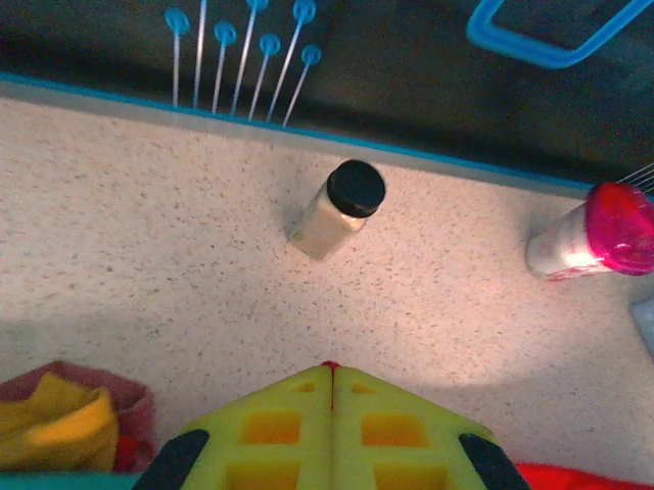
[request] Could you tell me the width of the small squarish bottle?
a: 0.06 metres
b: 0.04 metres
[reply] b: 0.04 metres
